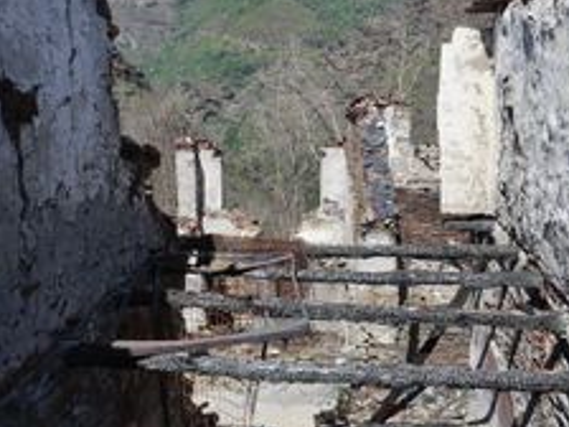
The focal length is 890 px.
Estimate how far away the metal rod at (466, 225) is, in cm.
622.5
